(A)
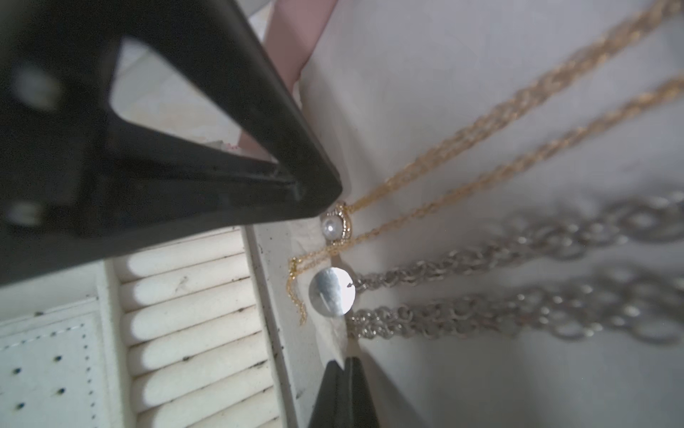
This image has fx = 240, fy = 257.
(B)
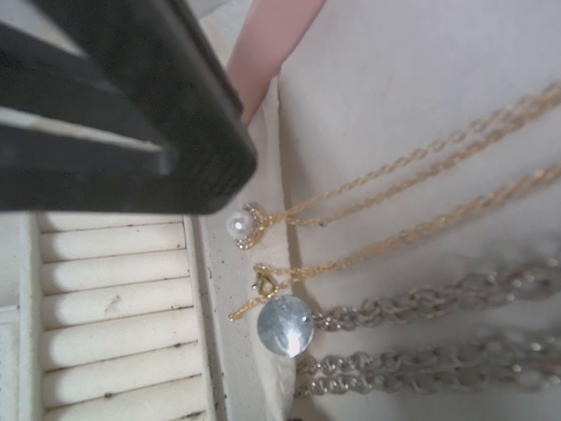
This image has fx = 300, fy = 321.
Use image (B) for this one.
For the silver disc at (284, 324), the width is 19 millimetres.
